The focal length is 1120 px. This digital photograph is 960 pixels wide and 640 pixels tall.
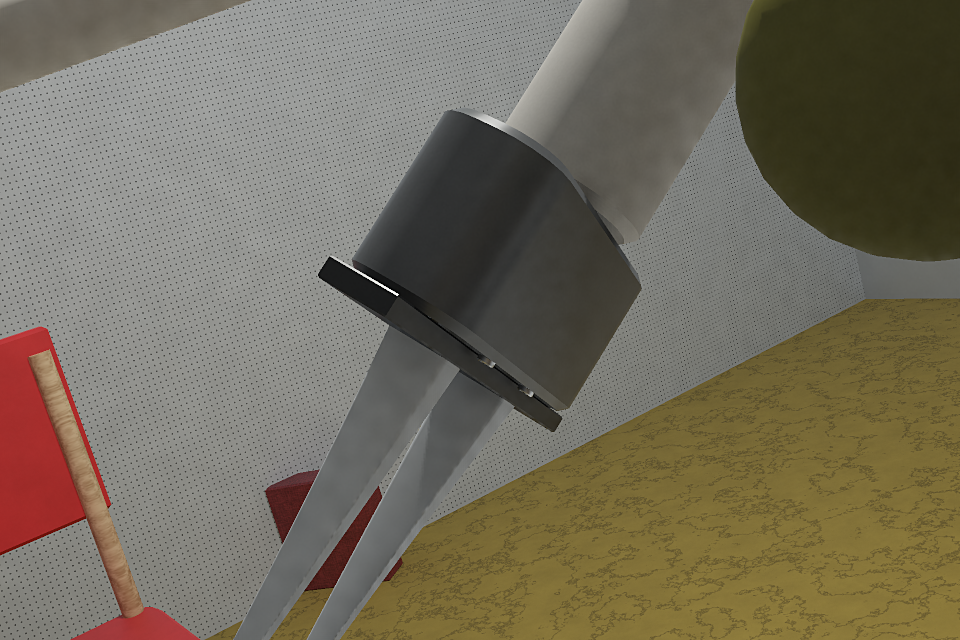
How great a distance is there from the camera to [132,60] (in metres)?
2.38

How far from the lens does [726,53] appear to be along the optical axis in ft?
0.99

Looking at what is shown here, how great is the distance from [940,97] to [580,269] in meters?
0.14

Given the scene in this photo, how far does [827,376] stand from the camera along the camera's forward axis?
3036 millimetres

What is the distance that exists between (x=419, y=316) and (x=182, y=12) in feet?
0.41

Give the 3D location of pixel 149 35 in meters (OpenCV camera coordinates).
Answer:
(-0.043, -0.037, 0.145)

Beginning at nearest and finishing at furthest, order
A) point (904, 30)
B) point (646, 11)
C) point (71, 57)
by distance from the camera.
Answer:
1. point (71, 57)
2. point (904, 30)
3. point (646, 11)

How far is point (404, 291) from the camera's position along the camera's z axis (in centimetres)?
26.1

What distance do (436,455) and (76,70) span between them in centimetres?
222.3

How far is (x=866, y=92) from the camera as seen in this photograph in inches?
6.61

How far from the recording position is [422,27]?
2.76 meters

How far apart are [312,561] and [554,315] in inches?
3.56

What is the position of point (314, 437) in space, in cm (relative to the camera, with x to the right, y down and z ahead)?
(-38.8, 27.5, 261.6)

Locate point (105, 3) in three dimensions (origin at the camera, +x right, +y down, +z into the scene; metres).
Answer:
(-0.047, -0.039, 0.139)

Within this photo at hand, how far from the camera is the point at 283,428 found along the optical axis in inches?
101.32

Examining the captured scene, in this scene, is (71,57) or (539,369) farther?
(539,369)

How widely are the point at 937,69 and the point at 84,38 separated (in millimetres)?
118

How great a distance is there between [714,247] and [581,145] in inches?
121.82

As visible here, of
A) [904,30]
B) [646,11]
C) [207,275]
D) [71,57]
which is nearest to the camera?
[71,57]

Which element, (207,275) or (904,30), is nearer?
(904,30)

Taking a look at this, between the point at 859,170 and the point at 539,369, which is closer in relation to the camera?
the point at 859,170

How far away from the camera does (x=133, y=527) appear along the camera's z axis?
2.39 m

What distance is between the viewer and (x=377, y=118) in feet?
8.84
